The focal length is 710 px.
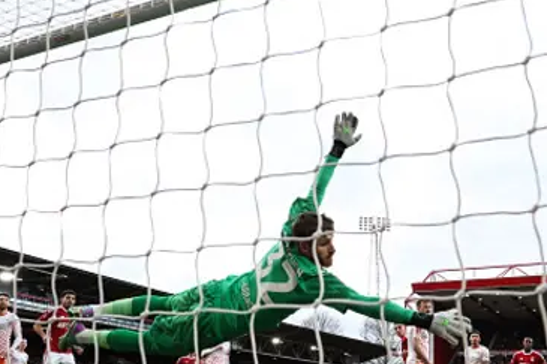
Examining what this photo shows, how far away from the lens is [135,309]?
4.72 meters

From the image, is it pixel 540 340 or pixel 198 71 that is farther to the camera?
pixel 540 340

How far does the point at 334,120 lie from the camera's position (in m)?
4.09

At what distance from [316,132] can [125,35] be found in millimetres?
1658

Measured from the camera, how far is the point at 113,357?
3157 centimetres

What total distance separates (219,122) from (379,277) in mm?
1097

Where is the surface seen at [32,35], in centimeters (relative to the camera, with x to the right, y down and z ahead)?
(-147, -90, 455)

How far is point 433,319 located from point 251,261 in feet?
3.51

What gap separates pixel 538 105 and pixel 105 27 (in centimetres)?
263

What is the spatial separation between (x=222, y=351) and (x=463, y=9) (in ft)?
30.4

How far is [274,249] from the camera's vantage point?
4.39m

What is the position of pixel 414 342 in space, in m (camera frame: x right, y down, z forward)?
(1.73, 1.98, 8.65)

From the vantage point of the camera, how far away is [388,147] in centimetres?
292

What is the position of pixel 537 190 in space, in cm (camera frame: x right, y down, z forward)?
(96, 3, 252)

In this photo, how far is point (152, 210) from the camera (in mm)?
3486

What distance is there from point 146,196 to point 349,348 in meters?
43.8

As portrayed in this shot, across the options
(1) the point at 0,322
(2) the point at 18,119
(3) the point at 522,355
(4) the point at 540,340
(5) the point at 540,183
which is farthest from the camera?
(4) the point at 540,340

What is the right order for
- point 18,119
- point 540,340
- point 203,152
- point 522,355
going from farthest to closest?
1. point 540,340
2. point 522,355
3. point 18,119
4. point 203,152

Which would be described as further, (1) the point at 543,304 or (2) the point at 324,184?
(2) the point at 324,184

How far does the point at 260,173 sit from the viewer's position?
3.29 metres

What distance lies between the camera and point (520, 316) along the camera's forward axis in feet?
89.0

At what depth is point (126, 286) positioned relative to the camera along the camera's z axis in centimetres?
2805

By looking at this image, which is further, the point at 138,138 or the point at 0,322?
the point at 0,322
